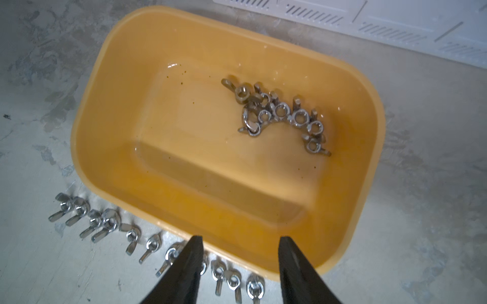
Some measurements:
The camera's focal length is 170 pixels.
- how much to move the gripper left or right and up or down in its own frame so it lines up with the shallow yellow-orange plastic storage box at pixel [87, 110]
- Left 0.140 metres / up 0.049 metres.
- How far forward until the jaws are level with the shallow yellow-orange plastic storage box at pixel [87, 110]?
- Approximately 0.090 metres.
